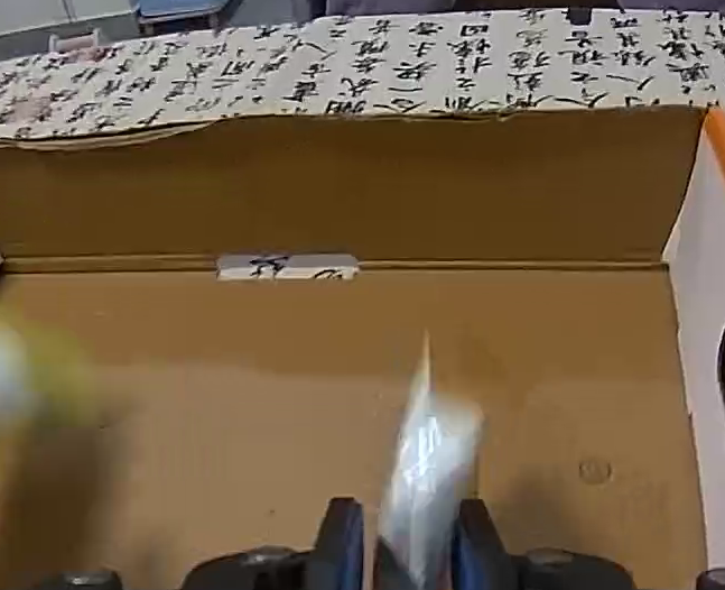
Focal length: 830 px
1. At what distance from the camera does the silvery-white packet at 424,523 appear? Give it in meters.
Roughly 0.119 m from the viewpoint.
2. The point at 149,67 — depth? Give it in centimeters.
Approximately 52.7 cm.
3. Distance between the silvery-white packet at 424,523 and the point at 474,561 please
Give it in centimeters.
I get 1.6 cm.
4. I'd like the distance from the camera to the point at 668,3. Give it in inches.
The depth is 36.9 in.
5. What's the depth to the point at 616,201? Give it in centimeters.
Close to 28.9 cm.
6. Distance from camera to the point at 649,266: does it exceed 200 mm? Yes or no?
Yes
